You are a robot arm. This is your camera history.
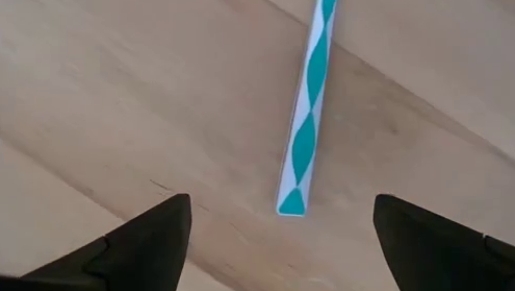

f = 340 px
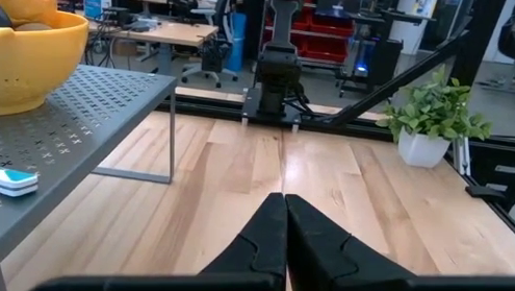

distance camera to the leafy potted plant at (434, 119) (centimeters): 57
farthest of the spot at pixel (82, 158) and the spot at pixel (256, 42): spot at pixel (256, 42)
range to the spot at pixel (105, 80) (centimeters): 38
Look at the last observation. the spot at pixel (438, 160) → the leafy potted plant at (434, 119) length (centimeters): 9
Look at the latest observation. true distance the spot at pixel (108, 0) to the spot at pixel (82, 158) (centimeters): 222
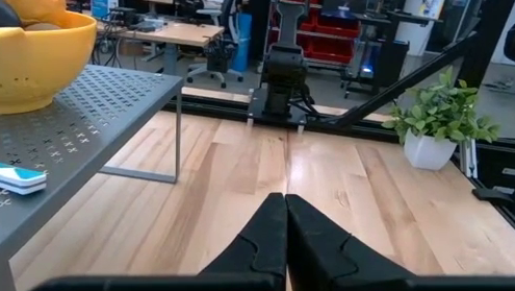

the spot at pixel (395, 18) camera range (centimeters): 366
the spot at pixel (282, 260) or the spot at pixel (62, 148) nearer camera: spot at pixel (282, 260)
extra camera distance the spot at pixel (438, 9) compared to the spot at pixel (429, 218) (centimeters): 315
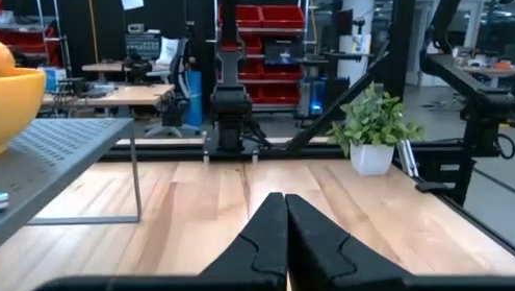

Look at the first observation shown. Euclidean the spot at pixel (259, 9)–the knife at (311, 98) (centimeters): 5
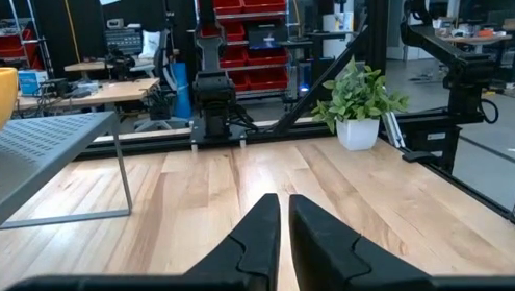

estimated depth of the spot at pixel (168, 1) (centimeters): 450
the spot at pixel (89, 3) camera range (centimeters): 447
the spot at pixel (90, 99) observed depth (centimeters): 189
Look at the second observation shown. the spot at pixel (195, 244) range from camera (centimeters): 38
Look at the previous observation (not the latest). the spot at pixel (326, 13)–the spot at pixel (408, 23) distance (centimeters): 416
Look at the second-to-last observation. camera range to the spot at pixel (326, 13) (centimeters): 452
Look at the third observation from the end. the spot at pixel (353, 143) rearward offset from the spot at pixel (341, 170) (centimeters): 12
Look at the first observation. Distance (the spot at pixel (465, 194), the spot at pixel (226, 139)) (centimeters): 12
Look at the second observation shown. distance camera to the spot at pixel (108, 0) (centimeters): 209
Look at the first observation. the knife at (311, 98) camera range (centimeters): 15
